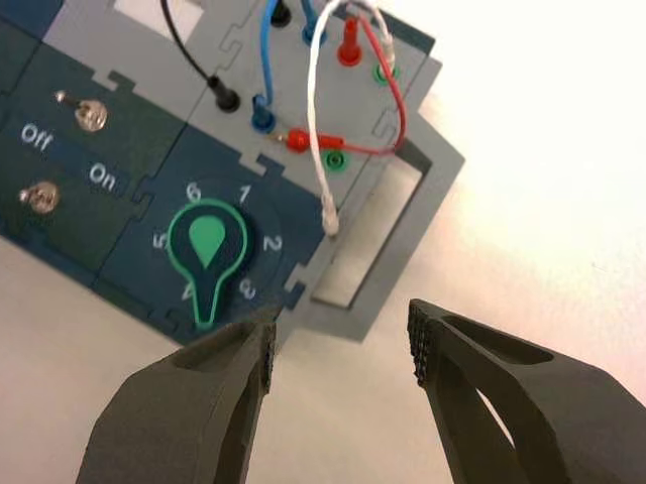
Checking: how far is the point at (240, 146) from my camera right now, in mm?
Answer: 242 mm, roughly.
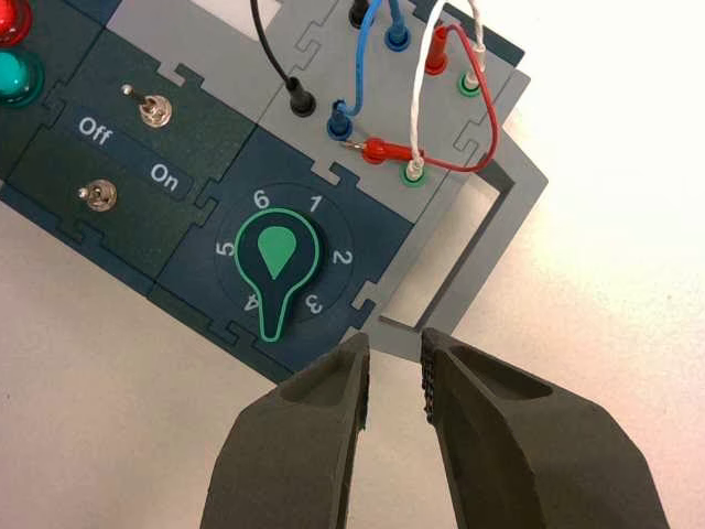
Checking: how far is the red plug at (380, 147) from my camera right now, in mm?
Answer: 240 mm, roughly.
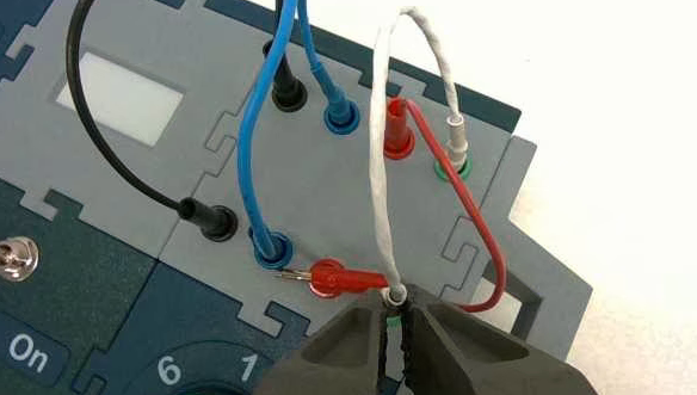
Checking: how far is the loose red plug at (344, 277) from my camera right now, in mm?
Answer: 174 mm, roughly.
